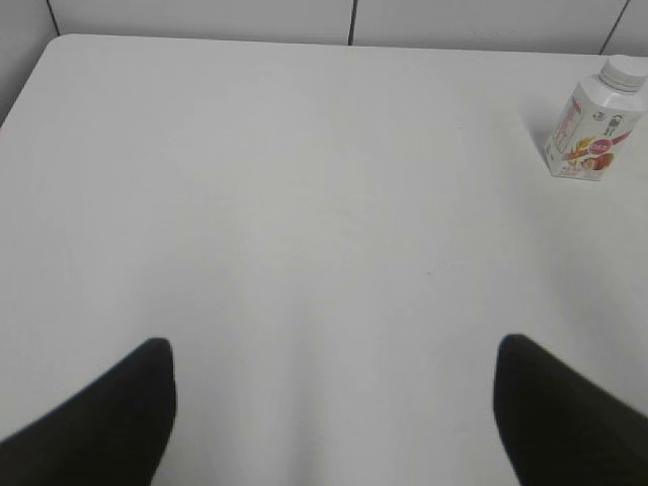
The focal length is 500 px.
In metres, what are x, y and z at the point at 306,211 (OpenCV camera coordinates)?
(-0.017, -0.015, 0.413)

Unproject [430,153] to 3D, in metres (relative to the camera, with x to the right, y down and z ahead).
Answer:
(0.100, -0.073, 0.479)

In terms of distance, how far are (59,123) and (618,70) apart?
1.613 ft

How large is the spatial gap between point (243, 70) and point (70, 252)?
287mm

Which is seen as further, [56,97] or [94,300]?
[56,97]

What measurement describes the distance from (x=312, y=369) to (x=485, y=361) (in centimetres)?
11.5

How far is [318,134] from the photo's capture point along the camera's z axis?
487 mm

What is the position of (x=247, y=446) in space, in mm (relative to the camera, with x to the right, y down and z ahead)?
(-45, 123, 284)

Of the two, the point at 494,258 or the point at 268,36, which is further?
the point at 268,36

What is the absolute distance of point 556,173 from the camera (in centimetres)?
46.7

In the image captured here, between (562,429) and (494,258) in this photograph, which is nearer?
(562,429)

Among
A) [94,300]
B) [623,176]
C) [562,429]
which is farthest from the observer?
[623,176]

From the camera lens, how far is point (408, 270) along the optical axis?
0.38 m

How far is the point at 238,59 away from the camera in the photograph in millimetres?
571

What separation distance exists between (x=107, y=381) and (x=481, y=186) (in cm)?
40.9

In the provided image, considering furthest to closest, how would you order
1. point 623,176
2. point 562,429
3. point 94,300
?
point 623,176 > point 94,300 > point 562,429

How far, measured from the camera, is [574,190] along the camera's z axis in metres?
0.46

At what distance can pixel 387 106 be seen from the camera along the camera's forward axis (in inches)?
20.78

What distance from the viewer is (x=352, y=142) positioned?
482 millimetres

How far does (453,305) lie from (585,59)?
0.45 m

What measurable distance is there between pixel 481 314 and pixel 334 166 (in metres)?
0.19

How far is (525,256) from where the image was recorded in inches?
15.63

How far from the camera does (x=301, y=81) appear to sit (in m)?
0.55
